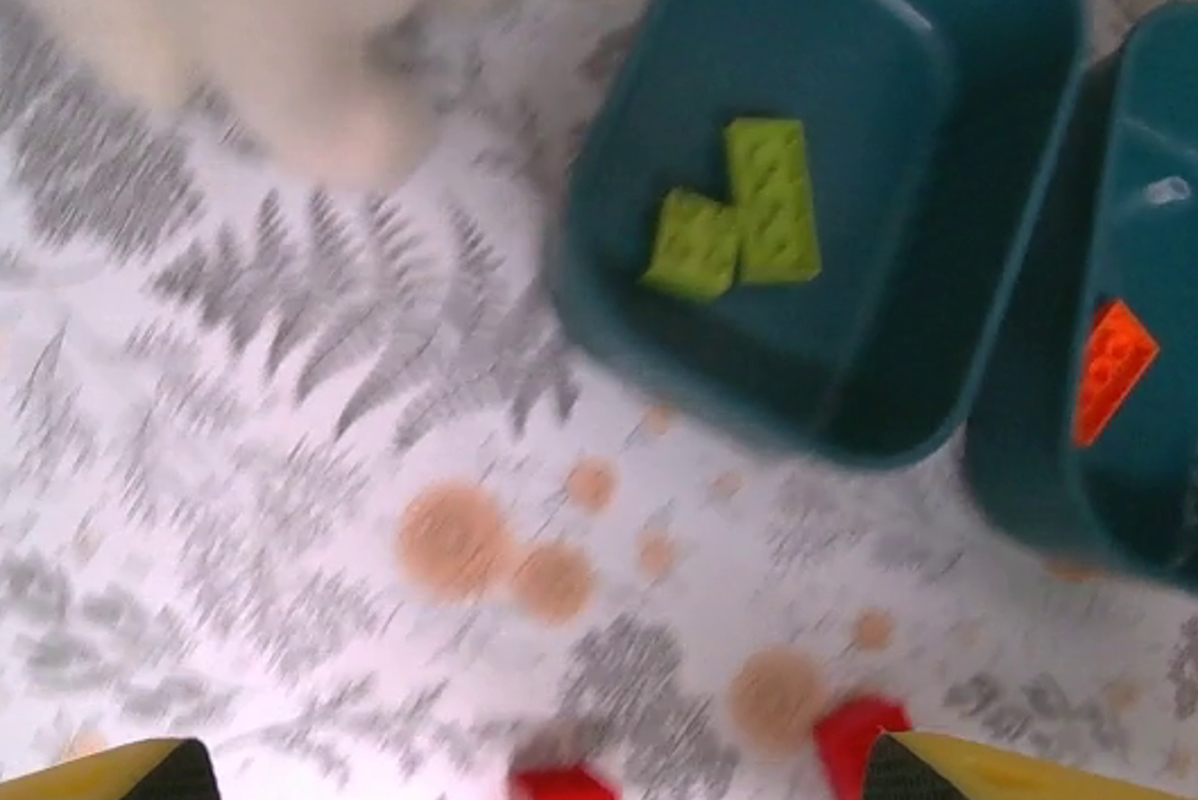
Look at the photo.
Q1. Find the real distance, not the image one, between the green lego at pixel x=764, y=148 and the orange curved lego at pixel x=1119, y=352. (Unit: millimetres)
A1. 199 mm

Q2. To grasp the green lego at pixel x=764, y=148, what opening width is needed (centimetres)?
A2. 3.2 cm

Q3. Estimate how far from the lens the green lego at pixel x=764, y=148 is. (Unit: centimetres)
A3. 35.5 cm

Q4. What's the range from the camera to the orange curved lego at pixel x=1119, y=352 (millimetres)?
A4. 402 mm

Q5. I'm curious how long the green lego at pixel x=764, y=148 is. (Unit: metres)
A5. 0.067 m

